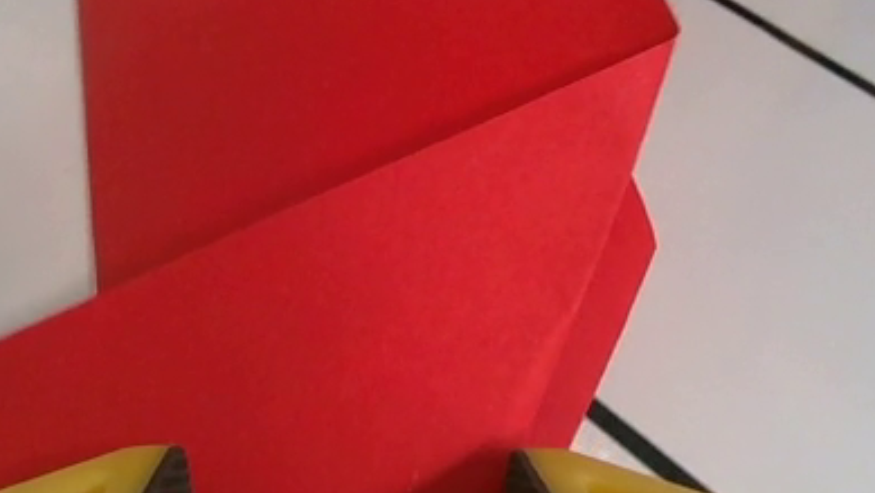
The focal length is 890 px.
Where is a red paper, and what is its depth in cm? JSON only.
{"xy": [376, 48], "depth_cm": 13.2}
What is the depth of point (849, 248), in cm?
16.1
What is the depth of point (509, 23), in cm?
12.0
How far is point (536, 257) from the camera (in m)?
0.106
